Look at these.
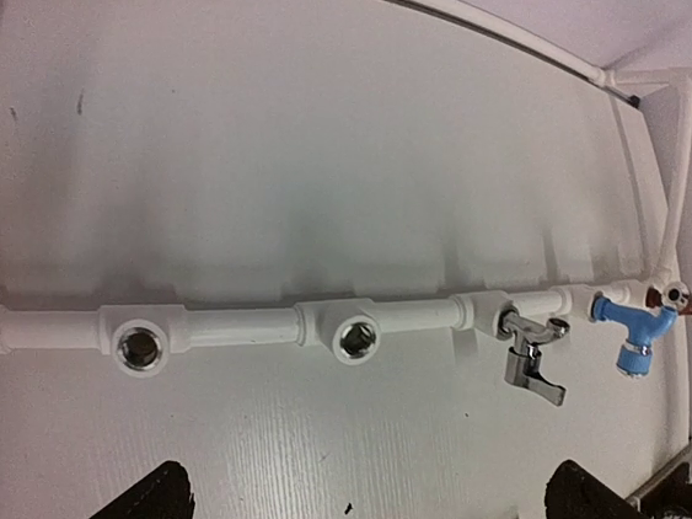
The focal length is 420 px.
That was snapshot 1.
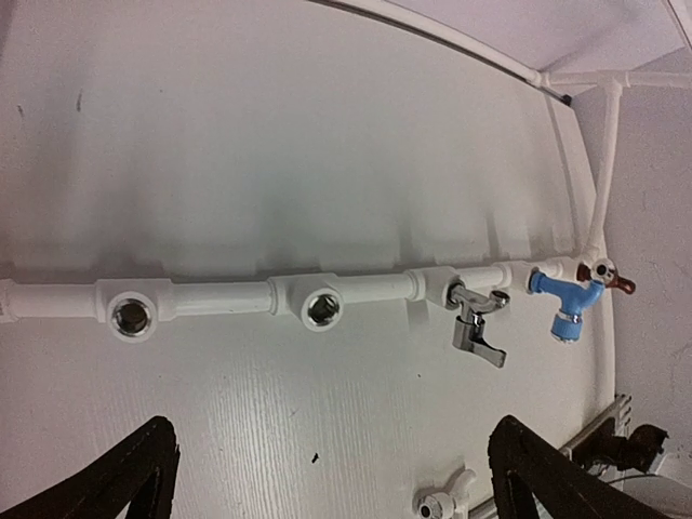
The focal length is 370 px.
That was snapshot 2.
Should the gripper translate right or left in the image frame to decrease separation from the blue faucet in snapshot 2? right
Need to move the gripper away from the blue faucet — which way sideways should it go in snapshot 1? left
